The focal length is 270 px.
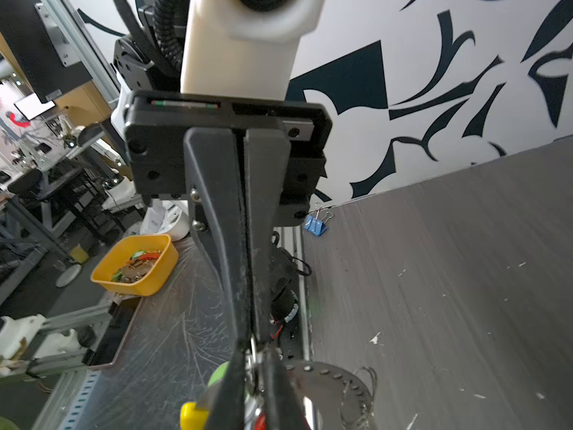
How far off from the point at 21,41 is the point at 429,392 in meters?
0.899

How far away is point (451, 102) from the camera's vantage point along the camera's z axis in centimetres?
62.6

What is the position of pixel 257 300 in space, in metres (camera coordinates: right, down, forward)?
(-0.011, 0.027, 0.095)

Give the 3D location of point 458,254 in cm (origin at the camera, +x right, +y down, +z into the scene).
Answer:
(28.8, 6.2, 50.2)

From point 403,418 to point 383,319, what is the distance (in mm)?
124

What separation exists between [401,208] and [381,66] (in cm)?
27.9

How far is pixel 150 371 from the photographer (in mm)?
520

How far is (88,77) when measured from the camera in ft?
2.098

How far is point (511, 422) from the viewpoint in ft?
1.115

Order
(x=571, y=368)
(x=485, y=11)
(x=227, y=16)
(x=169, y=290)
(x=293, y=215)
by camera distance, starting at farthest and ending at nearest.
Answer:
(x=169, y=290) → (x=485, y=11) → (x=571, y=368) → (x=293, y=215) → (x=227, y=16)

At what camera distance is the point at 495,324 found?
411mm

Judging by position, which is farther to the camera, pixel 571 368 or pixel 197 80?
pixel 571 368

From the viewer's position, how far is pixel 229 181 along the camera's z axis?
104 mm

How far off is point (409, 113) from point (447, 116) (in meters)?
0.082

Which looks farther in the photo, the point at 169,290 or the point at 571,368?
the point at 169,290

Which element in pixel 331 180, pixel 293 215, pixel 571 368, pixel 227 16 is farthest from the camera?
pixel 331 180

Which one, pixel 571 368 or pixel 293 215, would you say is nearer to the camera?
pixel 293 215

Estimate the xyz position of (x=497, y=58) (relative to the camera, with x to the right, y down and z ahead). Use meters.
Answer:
(0.408, -0.287, 0.578)

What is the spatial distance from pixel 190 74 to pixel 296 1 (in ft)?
0.169

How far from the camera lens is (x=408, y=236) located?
22.08 inches

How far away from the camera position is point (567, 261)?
444mm

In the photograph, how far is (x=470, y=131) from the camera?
2.187ft

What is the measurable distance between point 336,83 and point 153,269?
1.915ft
